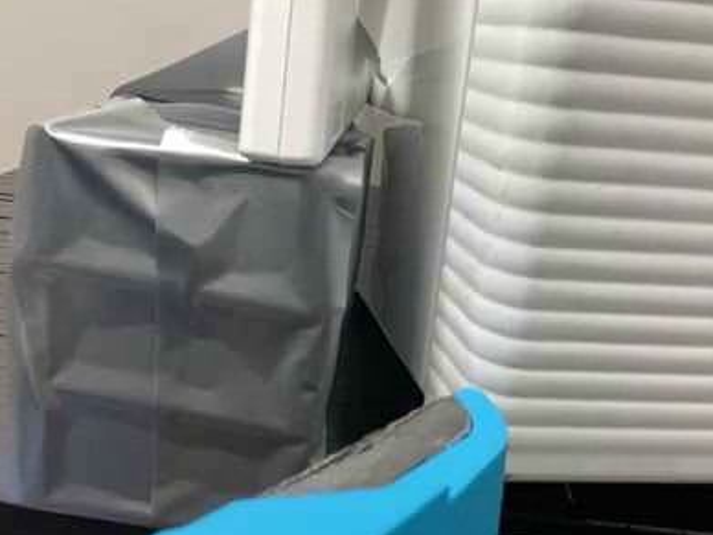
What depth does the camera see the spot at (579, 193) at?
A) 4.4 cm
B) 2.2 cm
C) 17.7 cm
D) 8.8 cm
C

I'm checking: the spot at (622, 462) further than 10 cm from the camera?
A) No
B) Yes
B

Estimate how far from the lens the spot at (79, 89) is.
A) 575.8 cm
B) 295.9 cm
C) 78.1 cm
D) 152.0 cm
C

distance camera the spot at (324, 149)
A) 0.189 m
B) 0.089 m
A

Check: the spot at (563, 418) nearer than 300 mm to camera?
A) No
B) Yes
B

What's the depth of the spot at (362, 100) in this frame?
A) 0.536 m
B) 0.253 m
B

